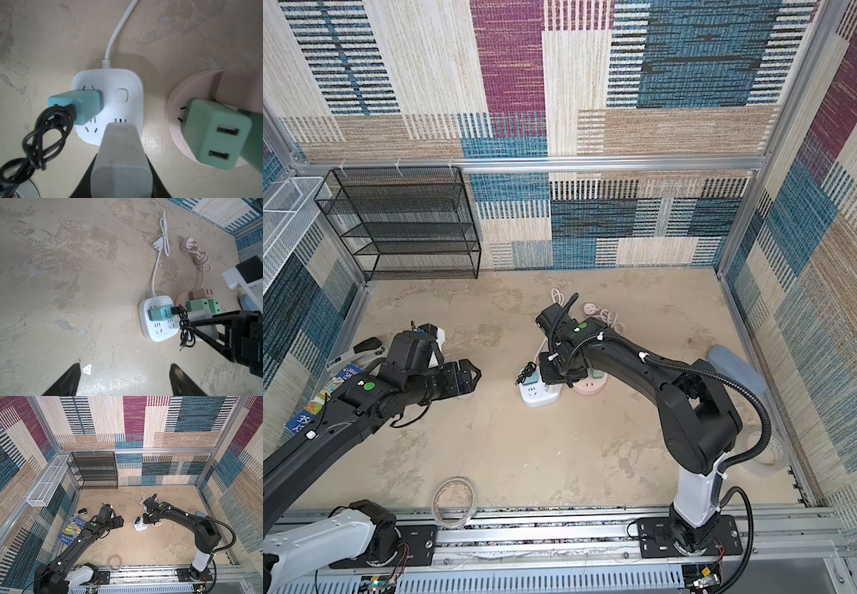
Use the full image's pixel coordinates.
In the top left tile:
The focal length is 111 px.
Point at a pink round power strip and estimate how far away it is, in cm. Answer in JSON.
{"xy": [176, 105], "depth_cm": 12.3}
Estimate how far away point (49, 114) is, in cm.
7.8
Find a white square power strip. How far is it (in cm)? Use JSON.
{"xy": [128, 82], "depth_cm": 13.0}
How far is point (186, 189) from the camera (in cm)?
16.9
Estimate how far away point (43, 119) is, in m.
0.076
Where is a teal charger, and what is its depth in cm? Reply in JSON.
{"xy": [81, 105], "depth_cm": 9.9}
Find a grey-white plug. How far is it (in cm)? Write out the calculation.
Pixel: (120, 150)
Opposite edges: (95, 160), (146, 160)
Size in pixels = 146 − 95 = 51 px
Actual size ≈ 2.8 cm
Depth = focal length × actual size / size in pixels = 111 × 2.8 / 51 = 6.1 cm
